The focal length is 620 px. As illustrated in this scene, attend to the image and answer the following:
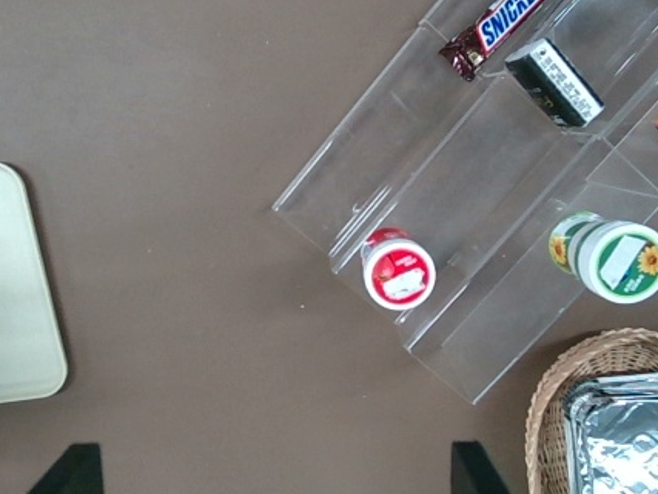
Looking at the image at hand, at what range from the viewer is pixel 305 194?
613mm

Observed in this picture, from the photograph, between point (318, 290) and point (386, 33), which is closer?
point (386, 33)

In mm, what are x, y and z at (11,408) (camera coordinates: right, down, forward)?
(-344, 175, 664)

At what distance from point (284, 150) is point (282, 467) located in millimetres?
344

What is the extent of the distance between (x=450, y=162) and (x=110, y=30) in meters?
0.354

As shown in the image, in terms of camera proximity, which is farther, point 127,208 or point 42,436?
point 42,436

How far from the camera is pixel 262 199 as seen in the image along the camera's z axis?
0.617 metres

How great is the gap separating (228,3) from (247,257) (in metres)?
0.248

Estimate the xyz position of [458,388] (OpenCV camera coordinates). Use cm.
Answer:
(13.6, 14.9, 64.9)

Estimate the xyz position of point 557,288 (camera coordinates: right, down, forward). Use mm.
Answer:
(220, 40, 595)

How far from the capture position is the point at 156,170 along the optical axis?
24.03 inches

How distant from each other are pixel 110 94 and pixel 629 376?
0.576 meters

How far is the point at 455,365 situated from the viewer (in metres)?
0.644

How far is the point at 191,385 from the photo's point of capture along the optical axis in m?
0.655

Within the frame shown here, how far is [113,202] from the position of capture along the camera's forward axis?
0.617 m

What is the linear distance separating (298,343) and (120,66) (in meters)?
0.329

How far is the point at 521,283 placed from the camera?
61.6cm

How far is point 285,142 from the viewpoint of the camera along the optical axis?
1.984 ft

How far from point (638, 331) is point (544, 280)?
103mm

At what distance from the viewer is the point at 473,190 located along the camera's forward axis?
0.611 metres

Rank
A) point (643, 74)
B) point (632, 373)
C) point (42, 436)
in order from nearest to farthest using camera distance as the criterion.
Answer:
point (643, 74)
point (632, 373)
point (42, 436)

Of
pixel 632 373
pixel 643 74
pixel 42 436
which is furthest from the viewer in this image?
pixel 42 436

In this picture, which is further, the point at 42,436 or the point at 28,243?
the point at 42,436
